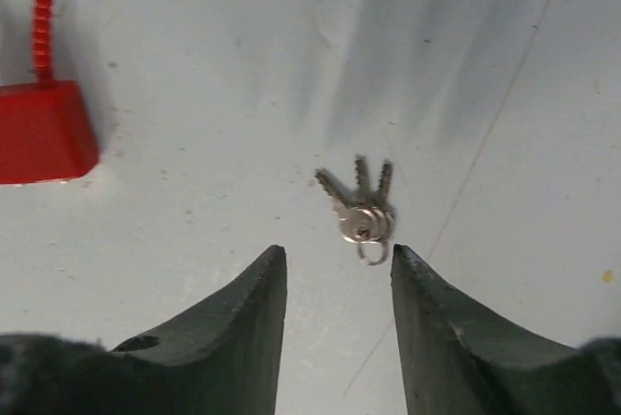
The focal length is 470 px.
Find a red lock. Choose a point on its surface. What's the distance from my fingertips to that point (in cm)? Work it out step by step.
Where the fingertips would meet: pixel (339, 255), depth ~ 14.9 cm
Red lock: pixel (27, 118), depth ~ 15.0 cm
Forward = object depth - fingertip depth = 15.0 - 14.9 = 0.1 cm
Right of the fingertips ~ -10.1 cm
Down from the fingertips ~ -4.4 cm
Total distance = sqrt(forward**2 + right**2 + down**2) = sqrt(0.1**2 + (-10.1)**2 + (-4.4)**2) = 11.0 cm
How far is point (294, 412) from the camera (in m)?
0.23
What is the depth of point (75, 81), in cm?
16.3
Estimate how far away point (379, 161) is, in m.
0.17
